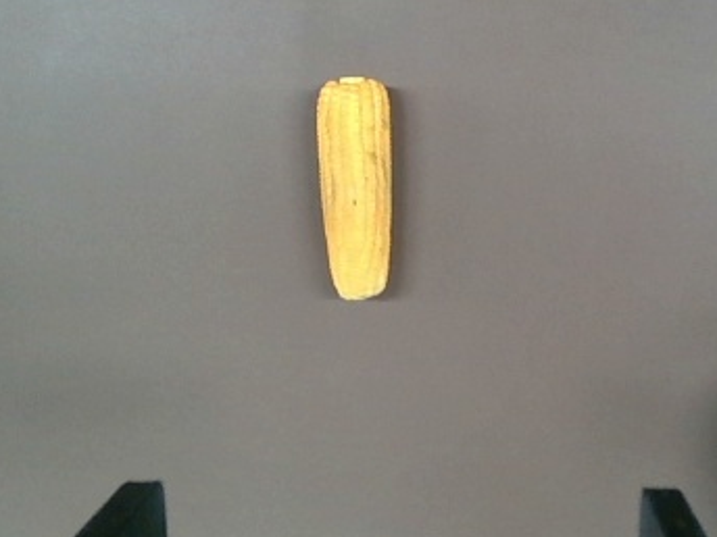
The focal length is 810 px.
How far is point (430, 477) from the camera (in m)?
0.620
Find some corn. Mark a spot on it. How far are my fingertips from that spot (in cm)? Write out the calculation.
Where the fingertips would meet: at (410, 506), depth ≈ 16.4 cm
Corn: at (355, 136), depth ≈ 54.7 cm
Ahead = object depth - fingertip depth = 54.7 - 16.4 = 38.3 cm
Right of the fingertips ≈ -6.2 cm
Down from the fingertips ≈ -11.2 cm
Total distance = √(ahead² + right² + down²) = √(38.3² + (-6.2)² + (-11.2)²) = 40.4 cm
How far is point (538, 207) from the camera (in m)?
0.592
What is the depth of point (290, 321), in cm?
60.8
